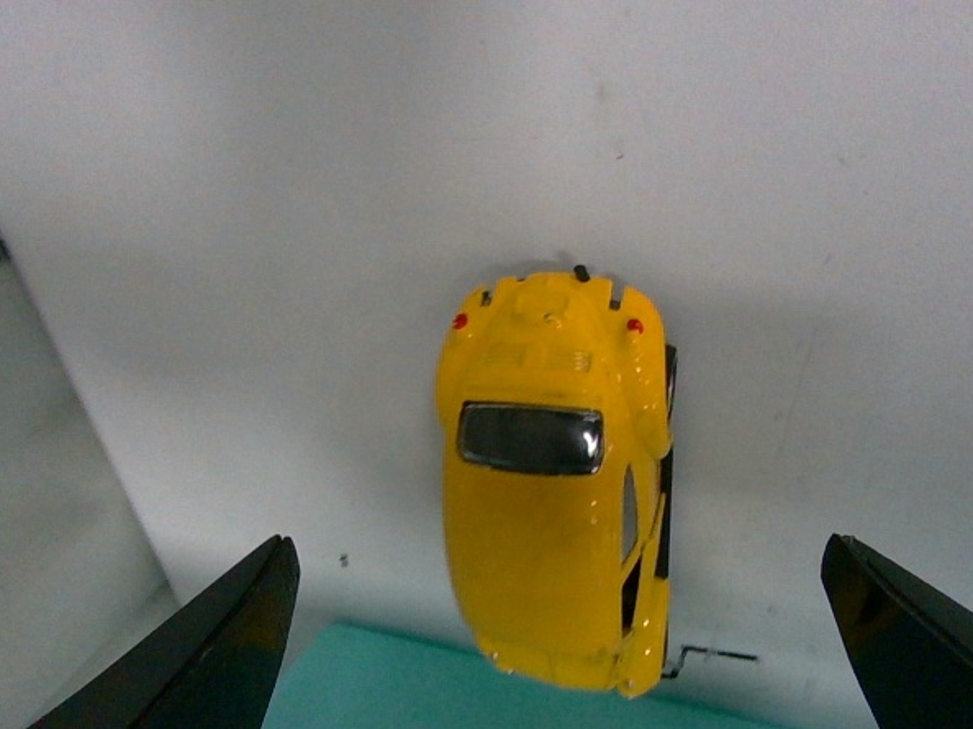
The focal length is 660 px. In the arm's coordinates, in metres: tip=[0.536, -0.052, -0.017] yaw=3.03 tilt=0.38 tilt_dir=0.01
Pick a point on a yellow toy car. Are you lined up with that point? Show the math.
Yellow toy car: at (554, 372)
Where the gripper would land: (562, 508)
Gap right in the image ~ -0.006 m
Gap up in the image ~ 0.020 m
Image right, in the arm's axes = (cos(yaw), sin(yaw)) = (cos(3.03), sin(3.03)) = (-0.994, 0.111)
Image up, in the arm's axes = (-sin(yaw), cos(yaw)) = (-0.111, -0.994)
Move = gap right * image right + gap up * image up = -0.006 * (-0.994, 0.111) + 0.020 * (-0.111, -0.994) = (0.004, -0.021) m
Target = tip + move = (0.536, -0.052) + (0.004, -0.021) = (0.540, -0.073) m
Distance to move = sqrt(0.004**2 + (-0.021)**2) = 0.021 m
Lined up (within 0.02 m)? 0.021 >= 0.02, so no
